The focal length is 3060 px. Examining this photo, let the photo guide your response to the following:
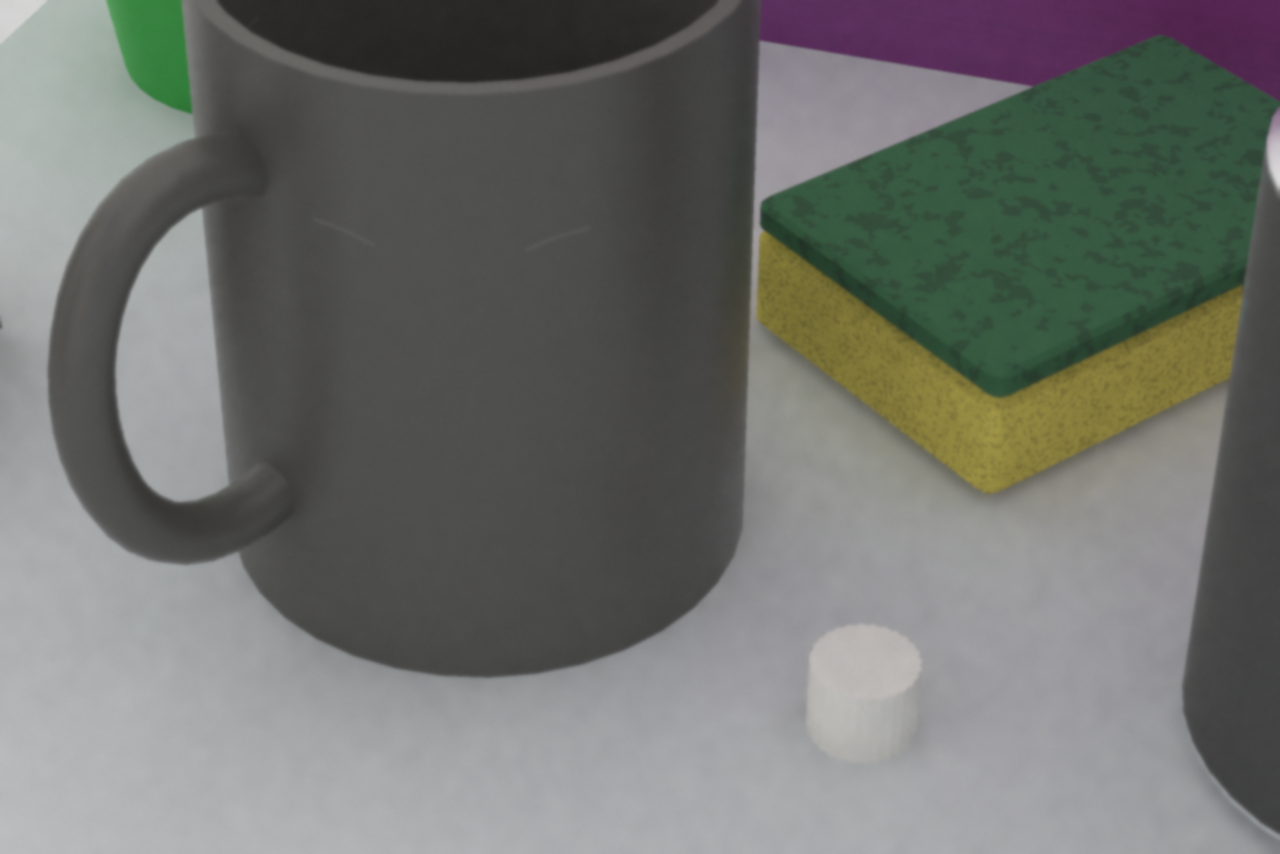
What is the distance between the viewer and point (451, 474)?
0.465m

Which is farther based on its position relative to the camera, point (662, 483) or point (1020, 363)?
point (1020, 363)

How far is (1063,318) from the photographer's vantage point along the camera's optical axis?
521mm

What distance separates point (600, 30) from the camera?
509 mm

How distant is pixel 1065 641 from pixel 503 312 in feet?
0.377

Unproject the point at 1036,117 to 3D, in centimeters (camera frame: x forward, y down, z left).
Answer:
(57.2, -5.8, -7.4)

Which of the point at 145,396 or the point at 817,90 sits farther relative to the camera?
the point at 817,90

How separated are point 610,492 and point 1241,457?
0.098m

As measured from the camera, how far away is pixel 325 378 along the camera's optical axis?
1.511ft

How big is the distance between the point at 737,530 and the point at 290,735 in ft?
0.279

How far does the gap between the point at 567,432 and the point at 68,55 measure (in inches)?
8.80

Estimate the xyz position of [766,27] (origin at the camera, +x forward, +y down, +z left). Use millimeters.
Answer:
(645, -84, -27)

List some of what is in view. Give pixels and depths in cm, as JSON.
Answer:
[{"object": "mug", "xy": [448, 319], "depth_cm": 44.7}, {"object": "cap", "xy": [863, 693], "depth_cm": 46.8}]

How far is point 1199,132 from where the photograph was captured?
569 millimetres

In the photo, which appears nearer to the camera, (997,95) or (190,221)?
(190,221)

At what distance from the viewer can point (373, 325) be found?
0.450 m

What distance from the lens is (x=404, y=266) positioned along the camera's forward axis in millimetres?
442

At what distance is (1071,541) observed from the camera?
0.518m
